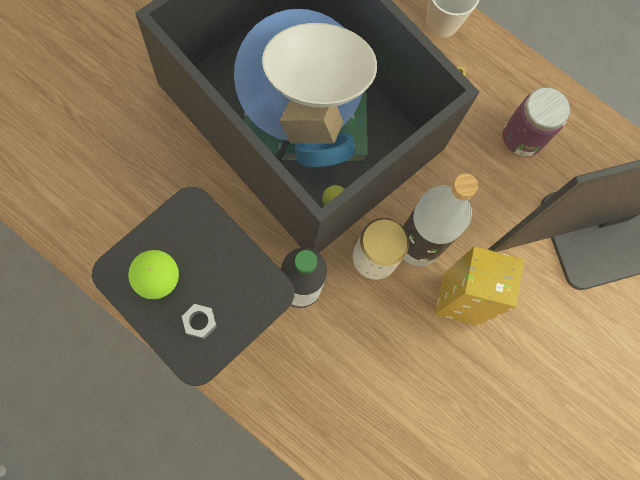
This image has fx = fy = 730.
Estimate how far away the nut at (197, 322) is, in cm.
90.2
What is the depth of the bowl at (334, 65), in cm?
107.2
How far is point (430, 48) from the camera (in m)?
1.051
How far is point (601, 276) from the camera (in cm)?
120.3
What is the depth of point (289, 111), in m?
1.114
